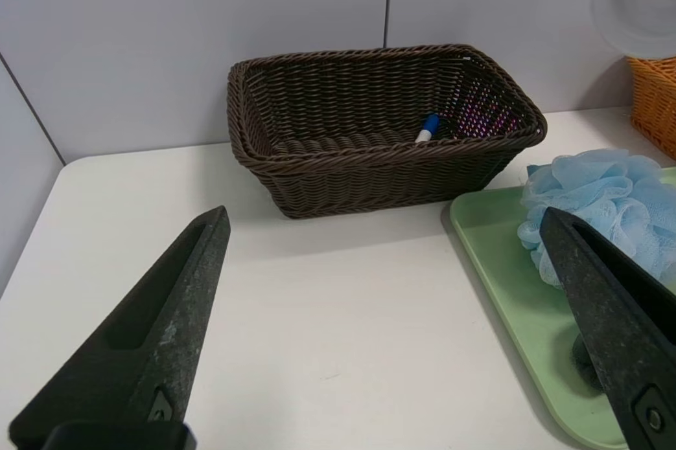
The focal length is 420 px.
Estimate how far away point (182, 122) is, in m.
0.512
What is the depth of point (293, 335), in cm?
34.6
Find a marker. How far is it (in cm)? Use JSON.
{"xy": [430, 125], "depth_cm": 52.4}
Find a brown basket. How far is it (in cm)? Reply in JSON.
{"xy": [329, 109], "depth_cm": 51.5}
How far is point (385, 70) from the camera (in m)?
0.498
